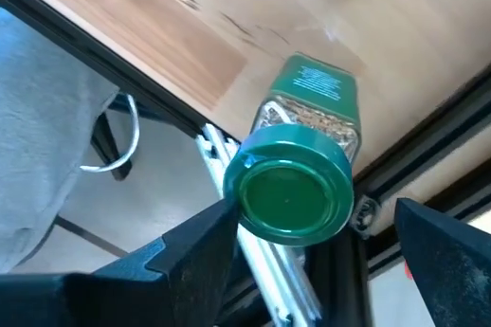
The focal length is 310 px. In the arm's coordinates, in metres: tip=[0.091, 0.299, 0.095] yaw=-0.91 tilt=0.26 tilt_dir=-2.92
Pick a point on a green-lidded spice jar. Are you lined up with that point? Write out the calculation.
Green-lidded spice jar: at (288, 194)
Going straight down, the gripper lands at: (318, 210)
Error right in the picture ≈ -0.010 m
Error up in the picture ≈ 0.009 m
Picture right, in the arm's axes = (cos(yaw), sin(yaw)) = (cos(-0.91), sin(-0.91)) = (0.614, -0.790)
Picture up, in the arm's axes = (-sin(yaw), cos(yaw)) = (0.790, 0.614)
Move = error right * picture right + error up * picture up = -0.010 * (0.614, -0.790) + 0.009 * (0.790, 0.614) = (0.001, 0.013) m
New position = tip + move = (0.091, 0.299) + (0.001, 0.013) = (0.092, 0.312) m
Distance to move = sqrt(0.001^2 + 0.013^2) = 0.013 m
Lined up (within 0.02 m)? 0.013 < 0.02, so yes
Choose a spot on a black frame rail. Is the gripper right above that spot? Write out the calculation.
Black frame rail: at (435, 148)
Going straight down, the gripper lands at: (318, 210)
Error right in the picture ≈ 0.071 m
Error up in the picture ≈ -0.025 m (as if seen from straight overhead; perspective puts the point's pixel above the landing spot)
Picture right, in the arm's axes = (cos(yaw), sin(yaw)) = (cos(-0.91), sin(-0.91)) = (0.614, -0.790)
Picture up, in the arm's axes = (-sin(yaw), cos(yaw)) = (0.790, 0.614)
Move = error right * picture right + error up * picture up = 0.071 * (0.614, -0.790) + (-0.025) * (0.790, 0.614) = (0.024, -0.071) m
New position = tip + move = (0.091, 0.299) + (0.024, -0.071) = (0.115, 0.228) m
Distance to move = sqrt(0.024^2 + (-0.071)^2) = 0.075 m
Lined up (within 0.02 m)? 0.075 >= 0.02, so no
